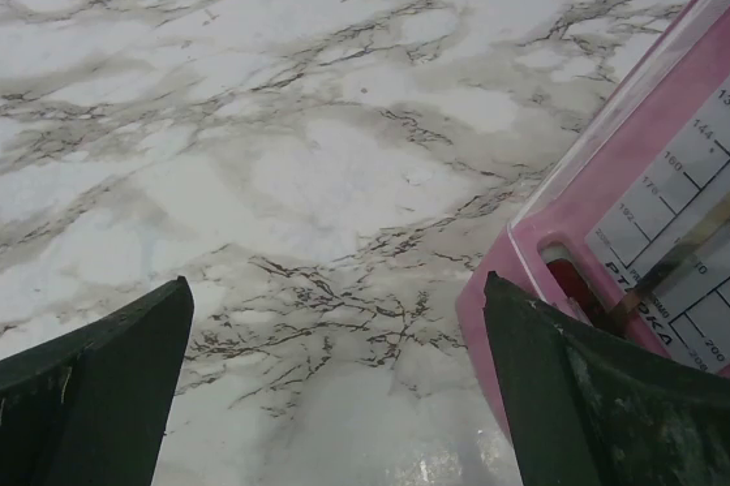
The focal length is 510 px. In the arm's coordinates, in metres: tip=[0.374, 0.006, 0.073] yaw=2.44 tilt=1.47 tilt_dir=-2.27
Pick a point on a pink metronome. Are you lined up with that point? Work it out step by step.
Pink metronome: at (666, 210)
Spot straight below the gripper: (354, 364)
Gap right in the image ≈ 0.077 m
Gap up in the image ≈ -0.003 m
Image right, in the arm's axes = (cos(yaw), sin(yaw)) = (cos(2.44), sin(2.44)) = (-0.764, 0.645)
Image up, in the arm's axes = (-sin(yaw), cos(yaw)) = (-0.645, -0.764)
Move = gap right × image right + gap up × image up = 0.077 × (-0.764, 0.645) + (-0.003) × (-0.645, -0.764) = (-0.057, 0.052) m
New position = tip + move = (0.374, 0.006) + (-0.057, 0.052) = (0.317, 0.058) m
Distance to move = √((-0.057)² + 0.052²) = 0.077 m
Lined up (within 0.02 m)? 0.077 ≥ 0.02, so no
